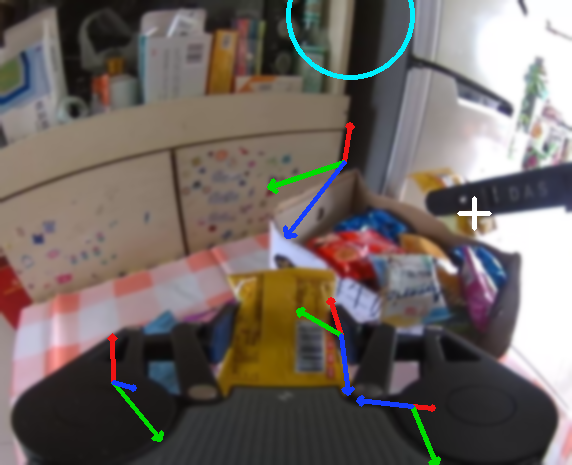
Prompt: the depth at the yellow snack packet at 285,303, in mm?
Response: 137 mm

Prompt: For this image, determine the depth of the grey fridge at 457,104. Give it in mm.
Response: 373 mm

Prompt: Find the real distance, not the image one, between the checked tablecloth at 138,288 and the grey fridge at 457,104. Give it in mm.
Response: 565 mm

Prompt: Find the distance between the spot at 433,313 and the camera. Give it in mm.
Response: 204 mm

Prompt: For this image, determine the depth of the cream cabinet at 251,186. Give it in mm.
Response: 388 mm

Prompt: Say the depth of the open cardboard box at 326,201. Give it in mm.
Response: 388 mm

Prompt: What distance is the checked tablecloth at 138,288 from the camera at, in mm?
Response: 318 mm

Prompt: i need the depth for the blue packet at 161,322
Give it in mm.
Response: 262 mm

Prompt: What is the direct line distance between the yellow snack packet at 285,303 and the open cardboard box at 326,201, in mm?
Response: 269 mm

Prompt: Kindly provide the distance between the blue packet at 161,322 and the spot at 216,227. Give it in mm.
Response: 168 mm

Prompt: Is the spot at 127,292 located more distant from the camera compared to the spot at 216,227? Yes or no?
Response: no

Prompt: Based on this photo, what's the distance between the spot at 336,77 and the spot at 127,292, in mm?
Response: 426 mm

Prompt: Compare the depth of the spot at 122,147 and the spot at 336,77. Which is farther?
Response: the spot at 336,77

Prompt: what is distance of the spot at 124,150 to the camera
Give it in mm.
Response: 266 mm

